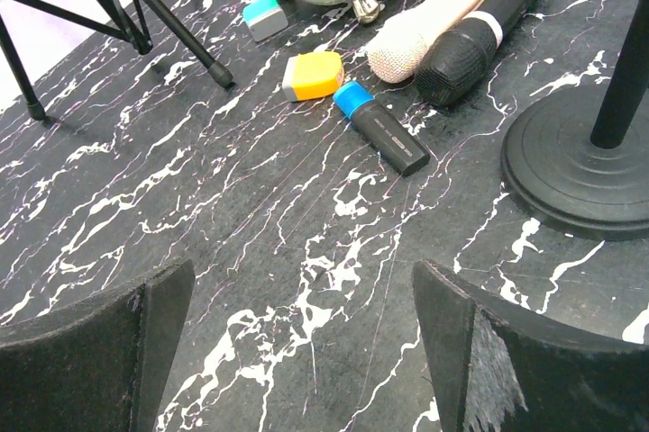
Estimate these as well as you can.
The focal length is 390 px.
### Without moving the blue-capped marker located at <401, 150>, would the gripper need to be moved left to get in line with it? (yes/no)
no

### Gripper needs to line up with the black microphone located at <454, 65>. Right or left?
right

### To place the blue-capped marker located at <401, 150> at the black microphone located at <454, 65>, would a person move it down or up in the picture?
up

